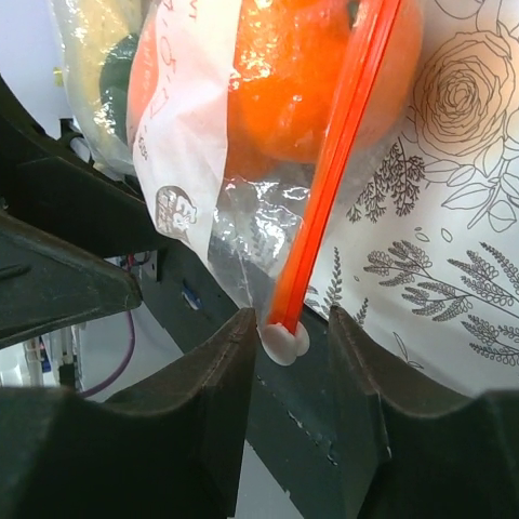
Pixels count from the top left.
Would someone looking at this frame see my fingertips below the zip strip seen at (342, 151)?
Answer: Yes.
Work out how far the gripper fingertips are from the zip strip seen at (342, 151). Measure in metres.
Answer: Around 0.062 m, I'd say.
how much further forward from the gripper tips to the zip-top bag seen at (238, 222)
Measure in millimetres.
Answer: Still 15 mm.
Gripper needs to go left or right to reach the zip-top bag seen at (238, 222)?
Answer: Easy: left.
